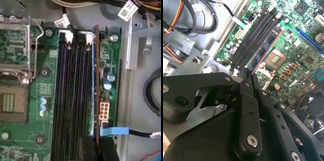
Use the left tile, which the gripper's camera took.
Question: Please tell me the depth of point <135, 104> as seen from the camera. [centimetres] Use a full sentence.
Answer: From where the picture was taken, point <135, 104> is about 34.3 centimetres away.

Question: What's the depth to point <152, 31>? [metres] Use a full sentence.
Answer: In this image, the depth of point <152, 31> is roughly 0.243 metres.

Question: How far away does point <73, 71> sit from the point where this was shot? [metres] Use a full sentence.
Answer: Relative to the camera, point <73, 71> sits at a depth of 0.316 metres.

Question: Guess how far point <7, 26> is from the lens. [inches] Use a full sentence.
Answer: Point <7, 26> appears at a camera distance of 11.5 inches.

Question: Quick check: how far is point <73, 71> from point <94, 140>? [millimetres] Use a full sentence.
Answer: The estimated distance from point <94, 140> to point <73, 71> is 160 millimetres.

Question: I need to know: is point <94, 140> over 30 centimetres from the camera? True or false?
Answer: false

